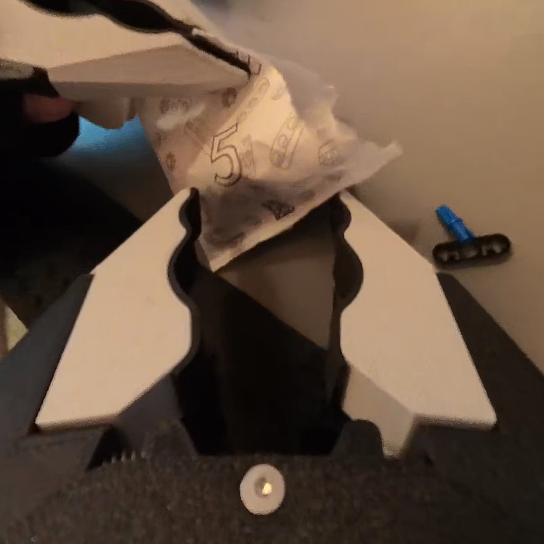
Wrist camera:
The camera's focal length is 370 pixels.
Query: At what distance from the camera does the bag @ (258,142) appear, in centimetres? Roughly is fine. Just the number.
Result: 12
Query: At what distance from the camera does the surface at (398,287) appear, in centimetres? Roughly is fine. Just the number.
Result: 9
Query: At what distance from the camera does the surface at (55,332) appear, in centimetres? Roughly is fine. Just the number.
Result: 8
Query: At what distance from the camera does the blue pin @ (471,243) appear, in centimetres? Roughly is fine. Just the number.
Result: 12
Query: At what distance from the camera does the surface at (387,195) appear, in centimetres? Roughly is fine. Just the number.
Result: 14
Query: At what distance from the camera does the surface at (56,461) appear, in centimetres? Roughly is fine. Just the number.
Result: 6
